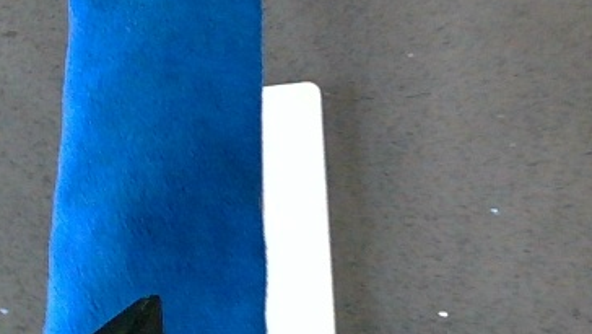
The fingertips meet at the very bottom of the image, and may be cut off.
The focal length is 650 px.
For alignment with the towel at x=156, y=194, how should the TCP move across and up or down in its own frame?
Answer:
left 0.099 m, down 0.077 m
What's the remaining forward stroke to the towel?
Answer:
roughly 0.170 m
